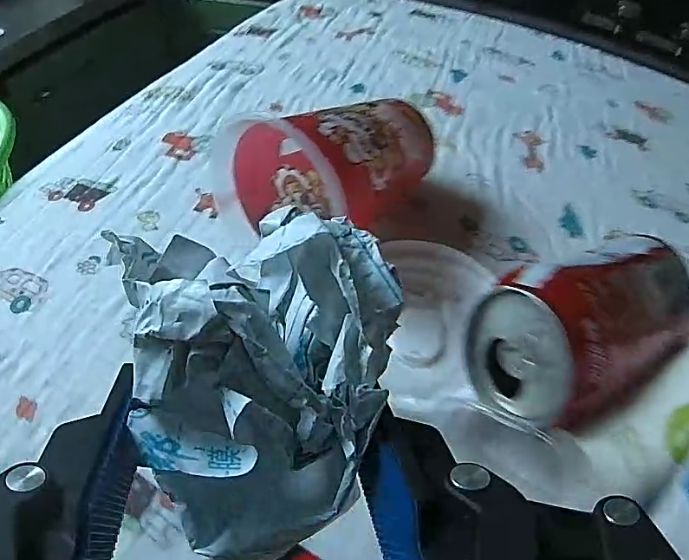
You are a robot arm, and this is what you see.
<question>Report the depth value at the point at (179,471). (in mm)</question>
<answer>89 millimeters</answer>
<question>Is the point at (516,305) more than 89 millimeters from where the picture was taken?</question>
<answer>yes</answer>
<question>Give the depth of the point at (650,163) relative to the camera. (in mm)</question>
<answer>379 millimeters</answer>
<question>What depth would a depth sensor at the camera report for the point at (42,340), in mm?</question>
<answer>245 millimeters</answer>
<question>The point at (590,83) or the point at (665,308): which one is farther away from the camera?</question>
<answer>the point at (590,83)</answer>
